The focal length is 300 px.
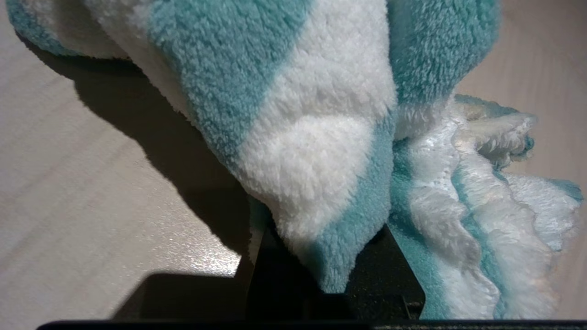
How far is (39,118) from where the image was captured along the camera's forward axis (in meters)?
0.11

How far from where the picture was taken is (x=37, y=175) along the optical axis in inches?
4.12

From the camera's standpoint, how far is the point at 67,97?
0.377ft

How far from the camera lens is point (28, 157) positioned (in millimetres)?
105

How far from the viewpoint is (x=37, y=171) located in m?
0.10

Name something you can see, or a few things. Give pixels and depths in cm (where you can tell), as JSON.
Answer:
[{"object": "bench", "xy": [69, 184], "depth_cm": 10.6}, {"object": "cloth", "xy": [316, 151]}]

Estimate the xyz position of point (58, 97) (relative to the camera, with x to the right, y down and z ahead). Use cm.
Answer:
(-9.2, -2.7, 11.4)

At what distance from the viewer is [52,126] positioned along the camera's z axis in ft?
0.36

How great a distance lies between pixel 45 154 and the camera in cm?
10.6

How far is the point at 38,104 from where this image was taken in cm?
11.1
